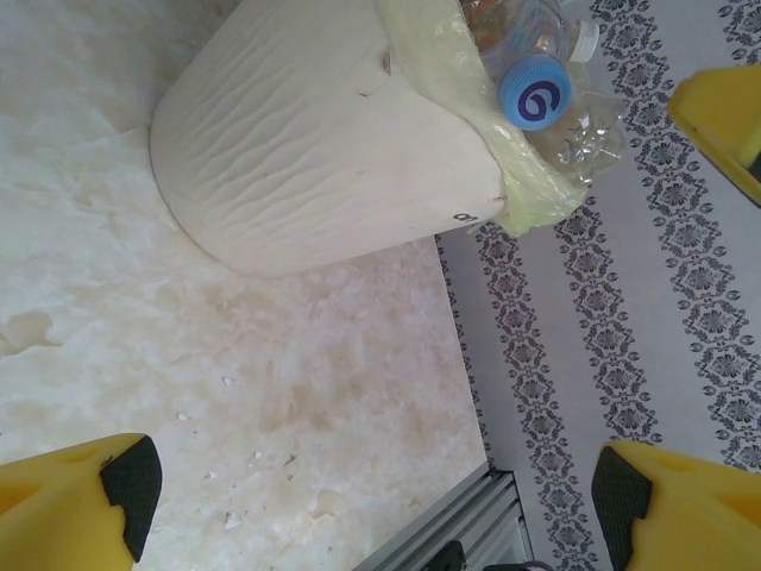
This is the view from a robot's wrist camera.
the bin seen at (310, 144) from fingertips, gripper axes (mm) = left 41, up 25, forward 233
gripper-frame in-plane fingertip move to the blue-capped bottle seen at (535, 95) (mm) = right 74, up 58
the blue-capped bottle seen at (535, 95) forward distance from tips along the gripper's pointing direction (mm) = 165
